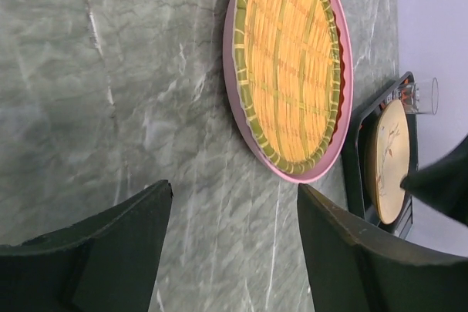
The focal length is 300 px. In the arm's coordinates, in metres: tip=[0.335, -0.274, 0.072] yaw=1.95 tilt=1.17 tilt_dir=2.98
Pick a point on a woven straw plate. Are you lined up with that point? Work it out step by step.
Woven straw plate: pixel (287, 41)
Going straight down, the gripper lands at: (163, 182)
Offset right in the image ≈ 0.103 m
Offset up in the image ≈ 0.116 m
Image right, in the arm's axes = (cos(yaw), sin(yaw)) = (cos(1.95), sin(1.95)) = (-0.370, 0.929)
Image up, in the arm's axes = (-sin(yaw), cos(yaw)) = (-0.929, -0.370)
Move = offset right · image right + offset up · image up = 0.103 · (-0.370, 0.929) + 0.116 · (-0.929, -0.370) = (-0.146, 0.053) m
Target = tip + move = (0.335, -0.274) + (-0.146, 0.053) = (0.189, -0.221) m
Length of the move = √((-0.146)² + 0.053²) = 0.155 m
Lined up (within 0.02 m)? 0.155 ≥ 0.02, so no
